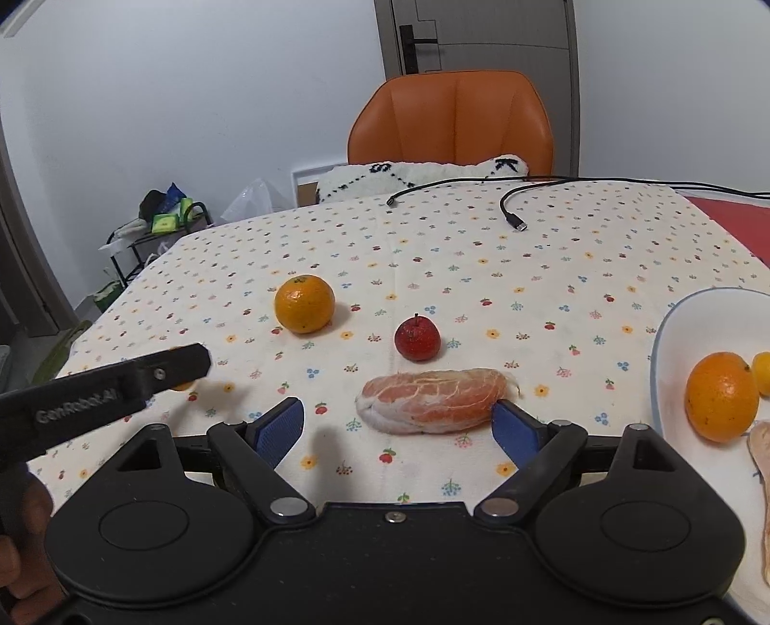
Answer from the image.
How broad is the small orange fruit @ 306,298?
3.9cm
In this image, is the red apple @ 418,339 narrower than 5cm? Write 1 for yes and 0 for no.
1
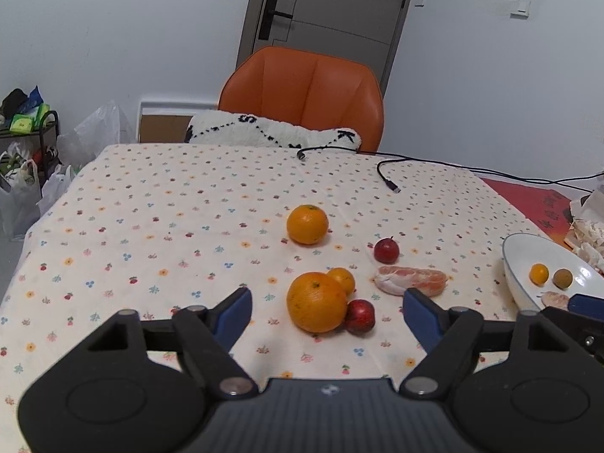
How broad is the small orange @ 307,223?
3.9cm
In this image, is the big orange @ 316,299 narrower than 3cm? Write 1 for yes and 0 for no.
0
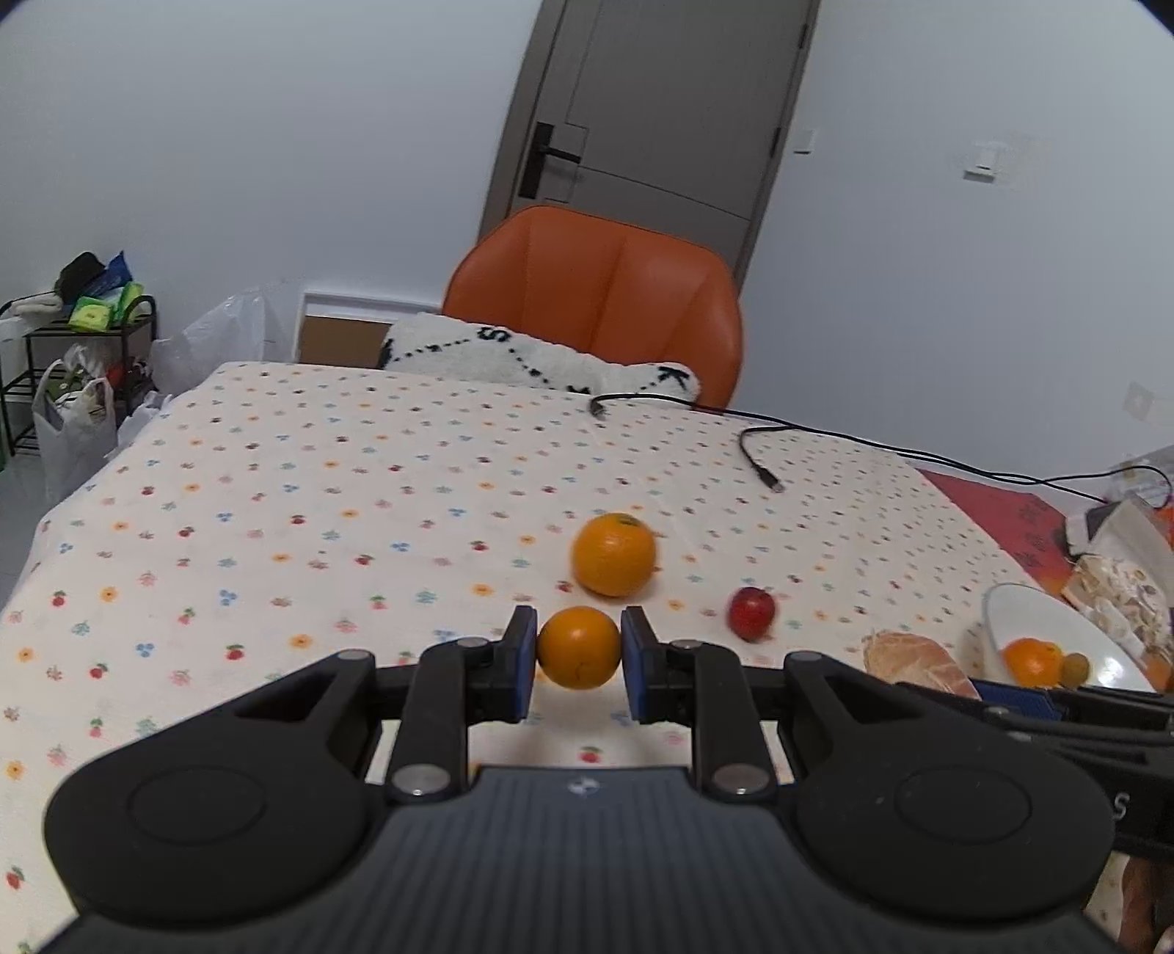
How broad is the orange @ 613,551?
3.7cm
